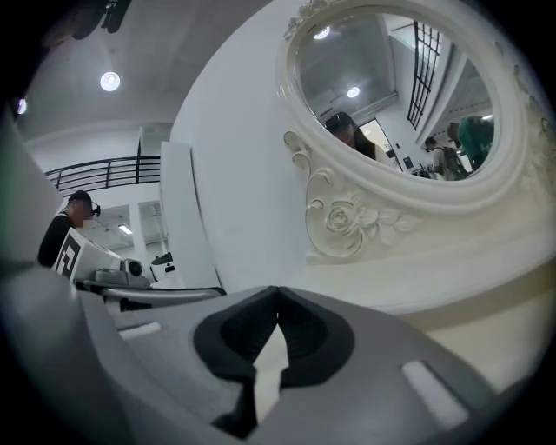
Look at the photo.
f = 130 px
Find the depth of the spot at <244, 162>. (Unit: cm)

approximately 47.6 cm

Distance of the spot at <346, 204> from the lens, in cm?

approximately 21.8 cm

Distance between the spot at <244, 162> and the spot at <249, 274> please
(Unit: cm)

approximately 47.8 cm

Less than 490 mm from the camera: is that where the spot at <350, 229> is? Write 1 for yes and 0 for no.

1

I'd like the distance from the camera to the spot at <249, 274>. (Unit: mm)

approximately 567 mm

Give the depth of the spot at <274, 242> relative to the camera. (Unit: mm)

approximately 433 mm

